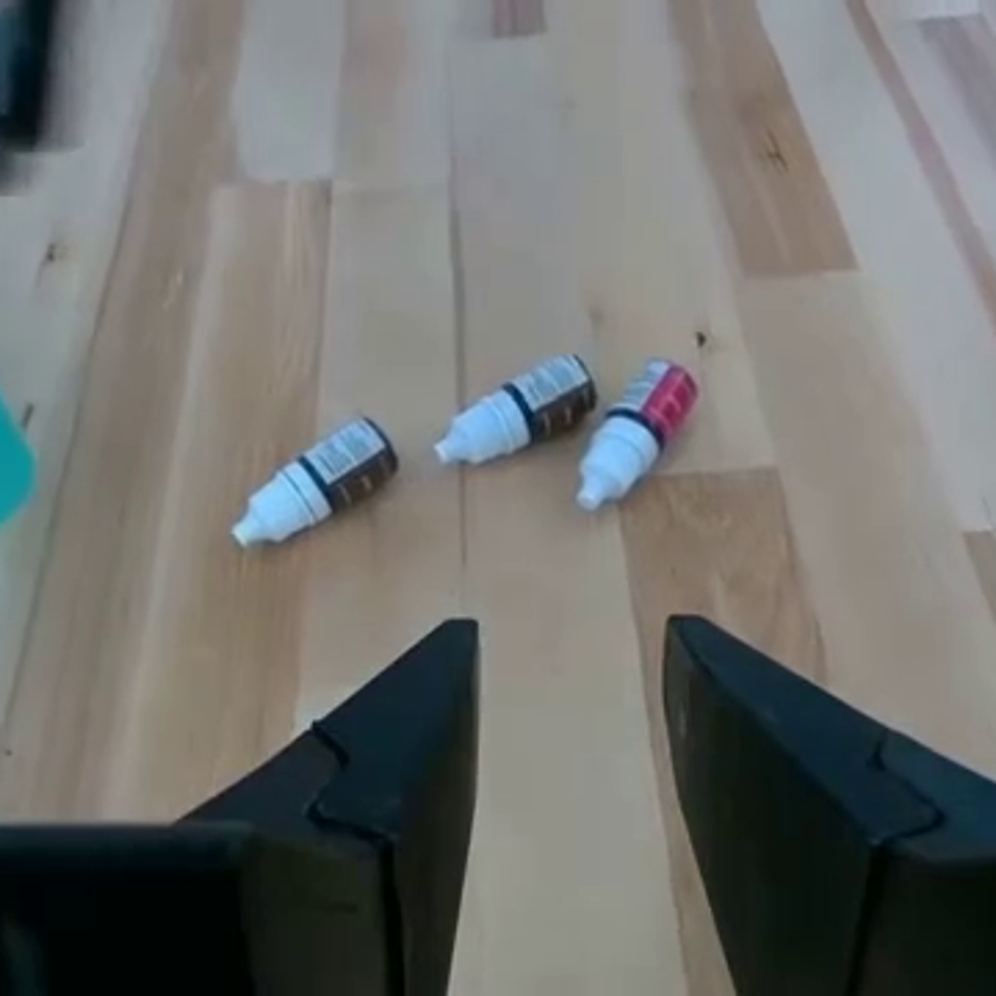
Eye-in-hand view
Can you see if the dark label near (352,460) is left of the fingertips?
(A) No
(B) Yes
B

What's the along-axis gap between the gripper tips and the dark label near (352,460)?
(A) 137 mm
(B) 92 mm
A

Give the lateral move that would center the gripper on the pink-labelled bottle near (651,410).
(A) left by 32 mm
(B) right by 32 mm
B

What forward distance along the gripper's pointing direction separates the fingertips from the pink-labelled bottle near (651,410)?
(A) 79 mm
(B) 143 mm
B

